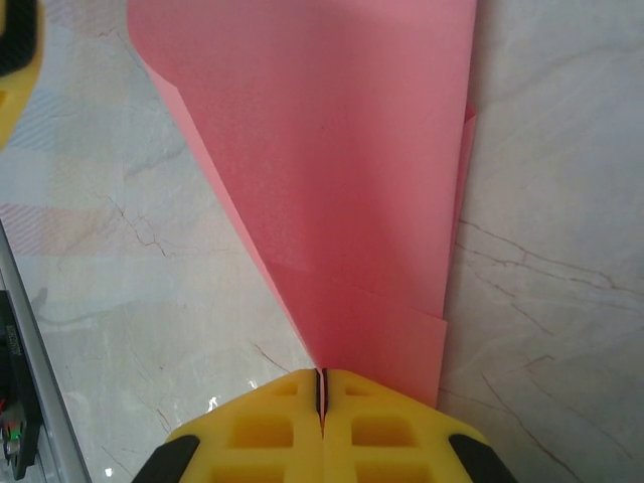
How much more distant from the viewpoint is the spot at column 127, row 88 than the paper plane at column 332, row 171? Tell me briefly.

The spot at column 127, row 88 is 0.104 meters farther back.

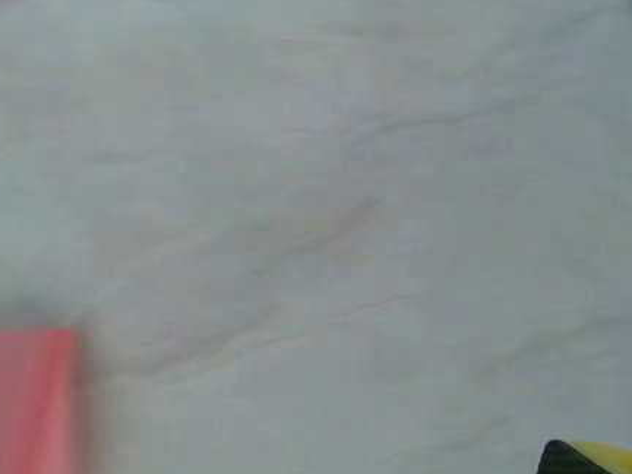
How much more distant from the viewpoint is the spot at column 322, row 261 than the spot at column 220, row 464? Tell me briefly.

The spot at column 322, row 261 is 0.061 meters farther back.

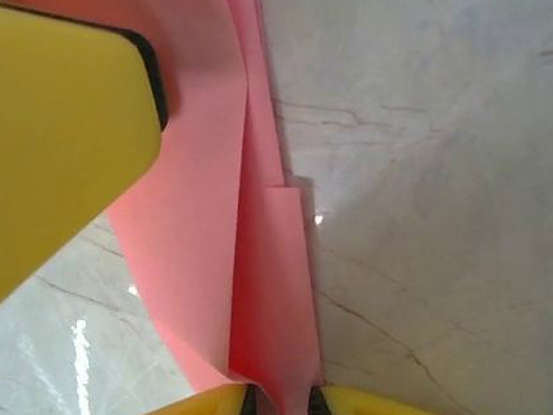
How much more distant from the viewpoint is the spot at column 85, row 306 than the paper at column 259, row 228? Tell me briefly.

The spot at column 85, row 306 is 0.036 meters farther back.

